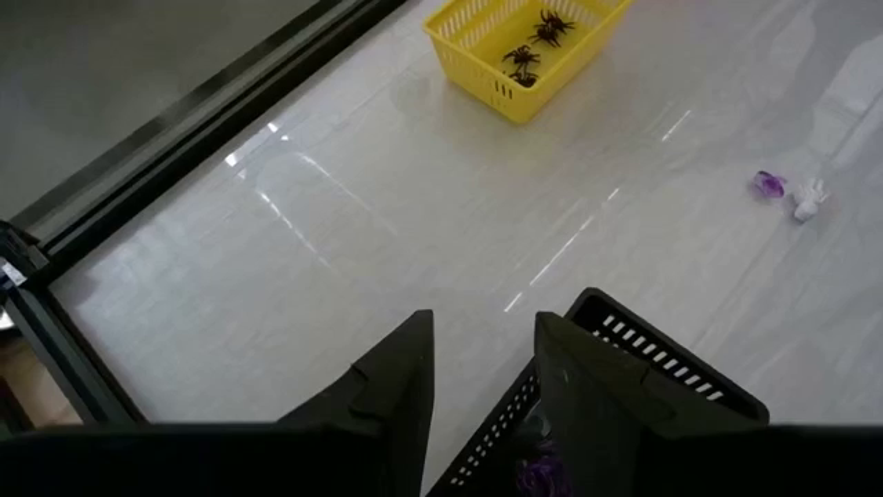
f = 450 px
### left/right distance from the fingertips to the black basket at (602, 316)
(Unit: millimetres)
83 to the right

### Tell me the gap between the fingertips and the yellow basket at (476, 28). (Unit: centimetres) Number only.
36.4

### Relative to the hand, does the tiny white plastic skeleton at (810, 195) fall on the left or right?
right

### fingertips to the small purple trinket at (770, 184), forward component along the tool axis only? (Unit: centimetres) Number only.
24.1

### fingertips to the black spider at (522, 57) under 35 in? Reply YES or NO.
YES

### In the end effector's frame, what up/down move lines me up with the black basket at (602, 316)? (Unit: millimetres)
72 down

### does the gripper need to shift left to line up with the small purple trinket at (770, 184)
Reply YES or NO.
NO

